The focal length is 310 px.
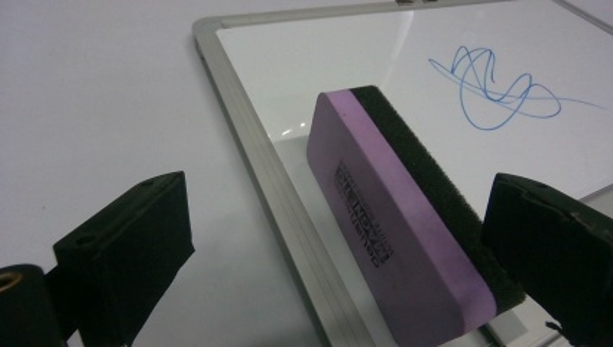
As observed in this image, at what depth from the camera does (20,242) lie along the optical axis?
0.144 meters

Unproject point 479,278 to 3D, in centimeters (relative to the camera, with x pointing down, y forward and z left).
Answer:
(3.0, 8.8, -4.9)

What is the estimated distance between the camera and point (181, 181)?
85mm

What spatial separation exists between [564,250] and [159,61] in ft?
0.843

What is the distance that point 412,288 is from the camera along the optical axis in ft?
0.366

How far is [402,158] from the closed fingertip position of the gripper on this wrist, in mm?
32

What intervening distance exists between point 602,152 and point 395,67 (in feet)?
0.520

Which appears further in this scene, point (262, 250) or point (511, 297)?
point (262, 250)

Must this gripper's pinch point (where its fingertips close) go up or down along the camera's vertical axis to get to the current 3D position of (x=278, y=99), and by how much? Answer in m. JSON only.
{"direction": "up", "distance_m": 0.056}

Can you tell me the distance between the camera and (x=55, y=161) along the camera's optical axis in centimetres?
17.3

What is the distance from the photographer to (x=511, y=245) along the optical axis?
0.263 ft

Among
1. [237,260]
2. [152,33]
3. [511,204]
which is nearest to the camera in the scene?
[511,204]

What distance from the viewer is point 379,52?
26.2cm

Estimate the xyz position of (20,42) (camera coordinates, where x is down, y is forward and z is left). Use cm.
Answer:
(-9.6, 23.0, 20.9)

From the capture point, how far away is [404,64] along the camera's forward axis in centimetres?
25.6

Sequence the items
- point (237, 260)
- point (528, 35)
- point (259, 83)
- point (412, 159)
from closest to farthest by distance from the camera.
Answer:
1. point (412, 159)
2. point (237, 260)
3. point (259, 83)
4. point (528, 35)

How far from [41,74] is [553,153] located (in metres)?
0.356

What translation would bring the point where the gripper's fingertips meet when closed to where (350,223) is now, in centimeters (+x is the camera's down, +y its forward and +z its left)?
(1.7, 3.3, -1.1)

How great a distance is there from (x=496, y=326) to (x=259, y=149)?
0.475 feet

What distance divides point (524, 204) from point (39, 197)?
8.13 inches

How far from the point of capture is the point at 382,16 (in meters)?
0.302

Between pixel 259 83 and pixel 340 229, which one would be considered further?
pixel 259 83

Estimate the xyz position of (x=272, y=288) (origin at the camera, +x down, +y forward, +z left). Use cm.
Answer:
(5.4, 14.6, 1.5)

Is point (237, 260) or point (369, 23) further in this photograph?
point (369, 23)

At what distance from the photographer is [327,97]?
0.467 ft

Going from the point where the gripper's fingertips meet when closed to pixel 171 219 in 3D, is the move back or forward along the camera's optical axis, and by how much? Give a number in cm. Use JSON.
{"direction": "back", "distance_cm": 3.1}

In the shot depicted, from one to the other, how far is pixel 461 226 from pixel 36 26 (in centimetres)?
32.5
